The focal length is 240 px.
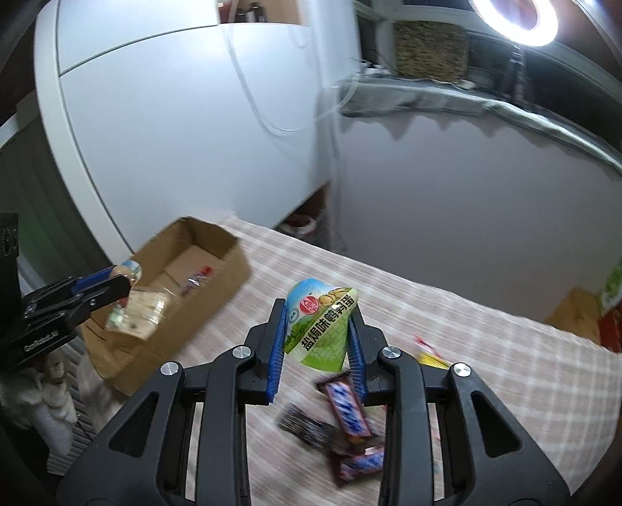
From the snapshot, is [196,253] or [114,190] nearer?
[114,190]

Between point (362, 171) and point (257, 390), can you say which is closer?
point (257, 390)

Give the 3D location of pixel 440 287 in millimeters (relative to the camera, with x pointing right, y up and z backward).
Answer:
(458, -148, -762)

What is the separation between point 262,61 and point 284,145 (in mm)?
225

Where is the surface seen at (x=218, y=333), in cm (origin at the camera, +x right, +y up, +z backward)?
(-11.6, -10.7, -26.3)

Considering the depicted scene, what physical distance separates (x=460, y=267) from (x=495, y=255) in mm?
134

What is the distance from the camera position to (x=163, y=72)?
25.2 centimetres

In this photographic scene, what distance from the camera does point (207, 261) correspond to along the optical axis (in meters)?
0.357

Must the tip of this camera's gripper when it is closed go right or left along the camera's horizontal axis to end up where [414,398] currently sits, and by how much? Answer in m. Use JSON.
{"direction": "right", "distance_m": 0.027}

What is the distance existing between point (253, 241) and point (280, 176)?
0.882 feet

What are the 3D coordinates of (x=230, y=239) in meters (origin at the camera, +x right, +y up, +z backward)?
(-0.109, 0.008, -0.307)

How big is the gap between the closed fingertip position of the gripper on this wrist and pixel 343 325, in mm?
31

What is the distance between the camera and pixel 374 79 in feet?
1.895

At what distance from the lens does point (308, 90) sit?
0.556 meters

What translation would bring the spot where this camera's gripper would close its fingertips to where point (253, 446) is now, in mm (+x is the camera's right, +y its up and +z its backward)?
(-56, -150, -31)

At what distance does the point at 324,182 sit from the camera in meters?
0.779

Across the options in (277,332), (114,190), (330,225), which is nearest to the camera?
(277,332)

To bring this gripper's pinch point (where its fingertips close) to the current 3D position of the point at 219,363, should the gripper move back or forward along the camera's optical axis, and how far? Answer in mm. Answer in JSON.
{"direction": "back", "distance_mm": 62}

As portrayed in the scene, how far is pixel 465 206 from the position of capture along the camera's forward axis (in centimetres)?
55.9

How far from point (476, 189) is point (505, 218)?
119 millimetres

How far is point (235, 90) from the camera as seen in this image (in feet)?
1.264

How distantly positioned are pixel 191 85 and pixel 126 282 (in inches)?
13.77

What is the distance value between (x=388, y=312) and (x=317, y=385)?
119 mm

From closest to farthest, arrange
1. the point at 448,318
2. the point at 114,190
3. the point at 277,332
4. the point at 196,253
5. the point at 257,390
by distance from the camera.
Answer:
1. the point at 257,390
2. the point at 277,332
3. the point at 448,318
4. the point at 114,190
5. the point at 196,253

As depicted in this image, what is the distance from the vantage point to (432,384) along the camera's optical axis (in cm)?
6.1

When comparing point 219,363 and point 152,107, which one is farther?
point 152,107

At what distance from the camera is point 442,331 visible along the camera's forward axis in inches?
8.96
